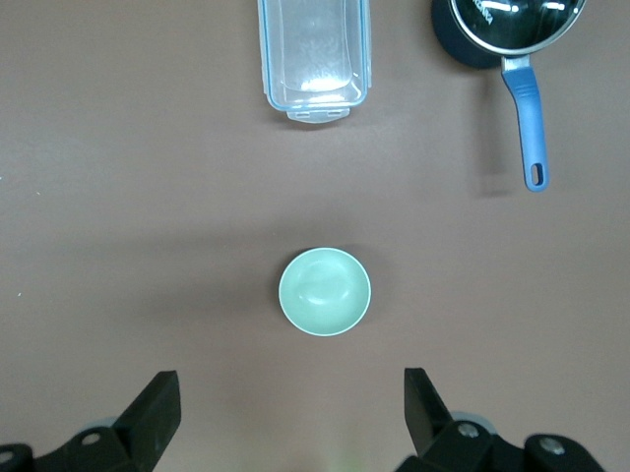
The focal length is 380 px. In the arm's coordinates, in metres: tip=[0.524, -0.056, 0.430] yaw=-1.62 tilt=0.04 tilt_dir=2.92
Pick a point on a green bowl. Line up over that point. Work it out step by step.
Green bowl: at (325, 292)
Where the gripper would land: (309, 233)
Error right in the picture: about 0.023 m
Error up in the picture: about -0.095 m
Picture right, in the arm's axes = (cos(yaw), sin(yaw)) = (cos(-1.62), sin(-1.62)) = (-0.049, -0.999)
Picture up, in the arm's axes = (-sin(yaw), cos(yaw)) = (0.999, -0.049)
Move = error right * picture right + error up * picture up = 0.023 * (-0.049, -0.999) + (-0.095) * (0.999, -0.049) = (-0.096, -0.018) m
New position = tip + move = (0.524, -0.056) + (-0.096, -0.018) = (0.428, -0.074) m
Distance to move = sqrt((-0.096)^2 + (-0.018)^2) = 0.098 m
Lined up before the move (within 0.02 m)? 0.098 >= 0.02, so no
